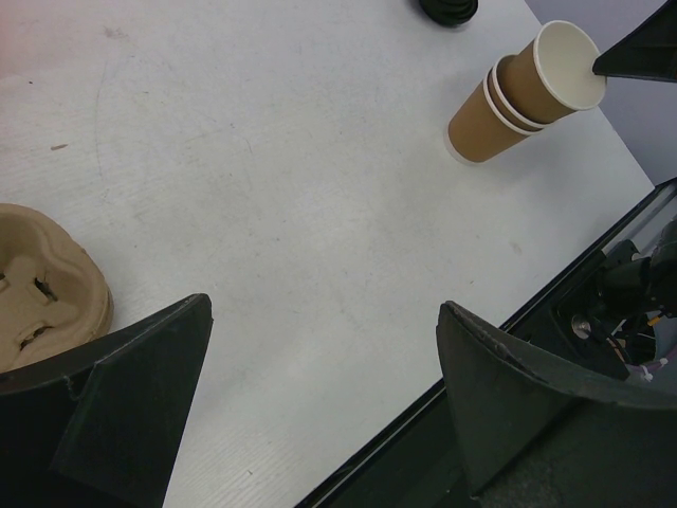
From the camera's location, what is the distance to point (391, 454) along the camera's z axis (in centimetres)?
36.6

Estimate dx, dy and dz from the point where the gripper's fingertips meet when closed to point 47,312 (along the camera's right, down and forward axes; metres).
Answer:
(-0.186, 0.018, 0.122)

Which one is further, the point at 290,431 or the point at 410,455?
the point at 410,455

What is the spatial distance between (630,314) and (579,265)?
80 mm

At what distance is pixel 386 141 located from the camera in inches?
18.38

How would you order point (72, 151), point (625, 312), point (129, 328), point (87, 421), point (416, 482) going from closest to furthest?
1. point (87, 421)
2. point (129, 328)
3. point (72, 151)
4. point (416, 482)
5. point (625, 312)

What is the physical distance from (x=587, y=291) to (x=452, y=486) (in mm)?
291

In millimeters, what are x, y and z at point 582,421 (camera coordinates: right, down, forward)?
(36, 24, 60)

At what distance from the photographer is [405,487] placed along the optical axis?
0.361m

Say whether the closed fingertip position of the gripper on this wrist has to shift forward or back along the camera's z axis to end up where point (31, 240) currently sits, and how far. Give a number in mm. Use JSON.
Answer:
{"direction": "forward", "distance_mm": 106}

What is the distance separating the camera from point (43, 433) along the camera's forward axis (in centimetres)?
6.7

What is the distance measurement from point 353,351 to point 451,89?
0.364m

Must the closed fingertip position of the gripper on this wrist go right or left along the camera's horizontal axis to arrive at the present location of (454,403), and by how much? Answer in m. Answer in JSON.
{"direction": "right", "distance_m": 0.041}

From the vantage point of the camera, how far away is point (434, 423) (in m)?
0.390

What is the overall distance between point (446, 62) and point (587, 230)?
292 millimetres

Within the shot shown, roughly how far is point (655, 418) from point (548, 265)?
1.673 feet

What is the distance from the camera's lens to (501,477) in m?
0.089

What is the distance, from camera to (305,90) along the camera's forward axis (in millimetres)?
446

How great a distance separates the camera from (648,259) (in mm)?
454

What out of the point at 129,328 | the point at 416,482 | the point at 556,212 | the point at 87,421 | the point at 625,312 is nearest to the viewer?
the point at 87,421

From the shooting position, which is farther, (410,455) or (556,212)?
(556,212)

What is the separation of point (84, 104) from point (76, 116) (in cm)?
1.4

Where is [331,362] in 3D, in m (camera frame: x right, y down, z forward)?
(-0.004, 0.092, 0.369)

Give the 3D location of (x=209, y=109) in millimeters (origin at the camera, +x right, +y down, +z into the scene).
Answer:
(-121, -143, 397)

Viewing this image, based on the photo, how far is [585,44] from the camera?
15.29 inches

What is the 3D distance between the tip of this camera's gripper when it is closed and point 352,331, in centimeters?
24.2

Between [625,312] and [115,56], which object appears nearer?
[115,56]
